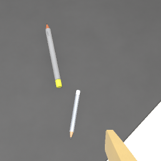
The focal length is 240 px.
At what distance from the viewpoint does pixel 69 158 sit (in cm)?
38.4

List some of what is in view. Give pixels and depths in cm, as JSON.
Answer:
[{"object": "pen", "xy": [53, 57], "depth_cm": 44.5}, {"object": "pencil", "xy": [74, 113], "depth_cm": 40.9}]

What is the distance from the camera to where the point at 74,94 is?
0.43 m

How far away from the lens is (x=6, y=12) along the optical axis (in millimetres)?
489

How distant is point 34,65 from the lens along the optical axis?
0.45 m

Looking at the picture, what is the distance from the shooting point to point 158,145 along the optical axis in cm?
136.8
